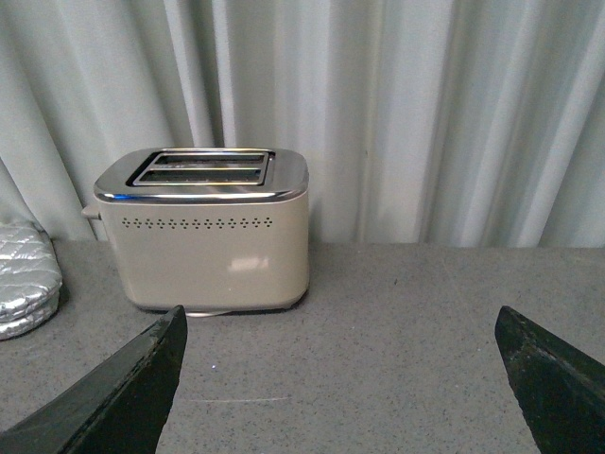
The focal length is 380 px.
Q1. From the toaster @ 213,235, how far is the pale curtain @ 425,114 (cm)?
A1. approx 35.2 centimetres

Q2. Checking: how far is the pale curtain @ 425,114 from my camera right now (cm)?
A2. I'd say 54.7 centimetres.

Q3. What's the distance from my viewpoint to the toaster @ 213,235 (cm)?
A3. About 42.7 centimetres.

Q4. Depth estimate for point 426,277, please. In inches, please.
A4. Approximately 22.7 inches.

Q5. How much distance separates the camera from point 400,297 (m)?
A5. Point 400,297 sits about 0.535 metres away.

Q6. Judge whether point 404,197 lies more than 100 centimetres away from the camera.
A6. Nope.

